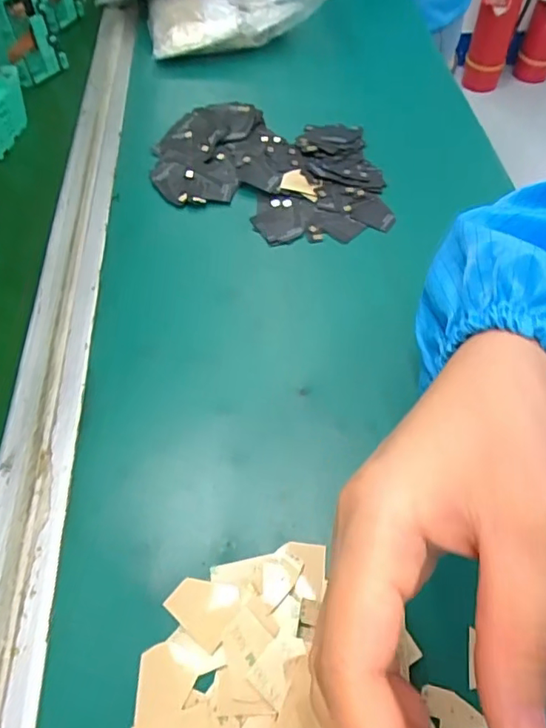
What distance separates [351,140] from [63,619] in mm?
372

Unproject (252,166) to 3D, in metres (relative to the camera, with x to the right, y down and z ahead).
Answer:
(-0.015, -0.148, 0.393)

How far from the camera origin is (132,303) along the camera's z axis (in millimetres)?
331

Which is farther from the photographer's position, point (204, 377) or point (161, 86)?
point (161, 86)

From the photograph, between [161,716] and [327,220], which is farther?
[327,220]

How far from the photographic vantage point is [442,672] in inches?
8.74

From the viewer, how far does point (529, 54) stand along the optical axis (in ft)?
5.978

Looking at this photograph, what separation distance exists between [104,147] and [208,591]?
0.336m

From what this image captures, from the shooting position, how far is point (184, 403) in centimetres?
28.6

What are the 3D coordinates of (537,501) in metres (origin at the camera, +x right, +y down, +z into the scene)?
(0.069, 0.035, 0.138)

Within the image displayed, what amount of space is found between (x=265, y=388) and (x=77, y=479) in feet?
0.340

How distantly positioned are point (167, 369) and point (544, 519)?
0.688 feet

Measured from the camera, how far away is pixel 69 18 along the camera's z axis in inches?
21.52

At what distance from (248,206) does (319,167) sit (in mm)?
67

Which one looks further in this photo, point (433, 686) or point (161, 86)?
point (161, 86)

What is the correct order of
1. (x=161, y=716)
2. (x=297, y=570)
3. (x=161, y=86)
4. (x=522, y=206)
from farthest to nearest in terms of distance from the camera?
(x=161, y=86) > (x=522, y=206) > (x=297, y=570) > (x=161, y=716)

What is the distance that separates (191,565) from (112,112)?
0.368m

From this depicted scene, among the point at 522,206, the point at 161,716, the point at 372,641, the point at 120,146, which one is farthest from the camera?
the point at 120,146

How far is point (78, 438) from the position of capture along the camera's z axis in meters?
0.283

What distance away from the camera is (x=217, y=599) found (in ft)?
0.777

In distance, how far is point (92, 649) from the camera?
23.1 cm

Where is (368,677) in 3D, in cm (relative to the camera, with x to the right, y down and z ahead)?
(2.2, 7.2, 12.8)

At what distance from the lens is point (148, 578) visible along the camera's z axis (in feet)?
0.802
